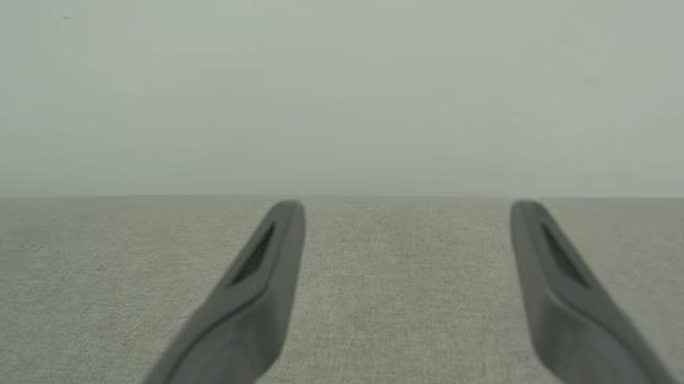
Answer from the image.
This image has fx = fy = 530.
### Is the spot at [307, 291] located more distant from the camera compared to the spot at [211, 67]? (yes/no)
no

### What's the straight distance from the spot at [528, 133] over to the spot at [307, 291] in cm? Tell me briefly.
About 40.7 centimeters, straight-line.

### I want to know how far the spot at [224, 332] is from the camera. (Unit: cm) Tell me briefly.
Depth: 8.0 centimeters.

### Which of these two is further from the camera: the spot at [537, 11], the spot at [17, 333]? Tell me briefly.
The spot at [537, 11] lies farther out.

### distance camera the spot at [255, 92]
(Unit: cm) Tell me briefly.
68.3 centimeters or so.

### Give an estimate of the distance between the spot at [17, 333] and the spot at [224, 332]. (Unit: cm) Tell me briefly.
Just about 32.9 centimeters.

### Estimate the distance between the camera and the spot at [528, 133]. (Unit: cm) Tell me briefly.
Its depth is about 63.2 centimeters.

